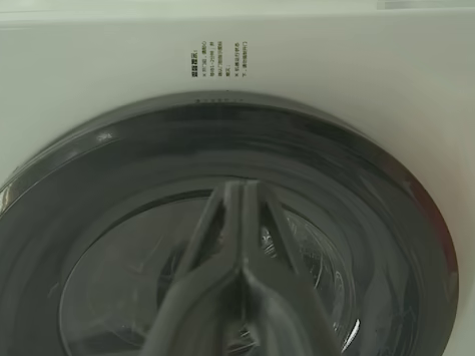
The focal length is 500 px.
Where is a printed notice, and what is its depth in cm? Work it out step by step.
Pixel: (217, 56)
Edge pixels: (189, 59), (248, 59)
Span in the image = 248 - 189 = 59 px
Real span: about 4.7 cm
Depth = focal length * real span / span in the image = 500 * 4.7 / 59 = 39.8 cm
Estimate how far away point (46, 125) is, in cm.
40.4
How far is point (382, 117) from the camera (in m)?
0.445
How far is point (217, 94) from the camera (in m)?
0.405
